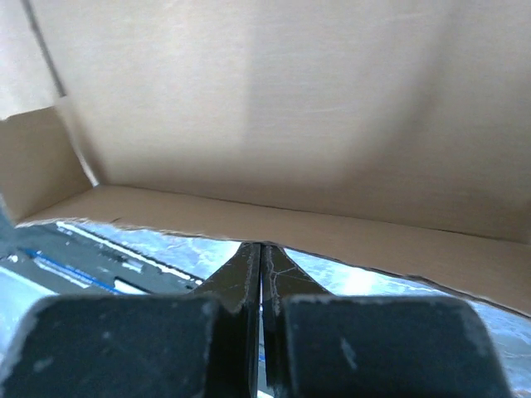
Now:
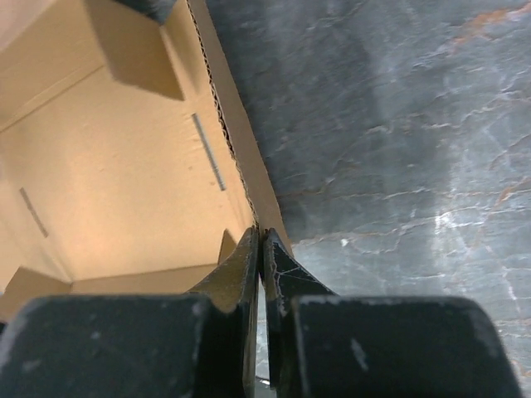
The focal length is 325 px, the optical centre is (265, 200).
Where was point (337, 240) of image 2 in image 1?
out of view
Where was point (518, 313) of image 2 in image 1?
out of view
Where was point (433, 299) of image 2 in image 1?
on the gripper
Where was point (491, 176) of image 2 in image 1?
out of view
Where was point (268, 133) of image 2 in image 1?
out of view
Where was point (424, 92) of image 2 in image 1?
out of view
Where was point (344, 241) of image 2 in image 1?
out of view
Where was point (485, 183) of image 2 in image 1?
out of view
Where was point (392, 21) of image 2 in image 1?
out of view
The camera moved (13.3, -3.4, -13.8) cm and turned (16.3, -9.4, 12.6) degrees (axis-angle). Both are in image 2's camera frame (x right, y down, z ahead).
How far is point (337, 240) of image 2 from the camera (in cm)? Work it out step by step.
In image 1: out of view, so can't triangulate
Depth by eye ≈ 22.2 cm
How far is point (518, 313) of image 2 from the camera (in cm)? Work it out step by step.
In image 1: out of view, so can't triangulate
Depth by eye ≈ 19.2 cm
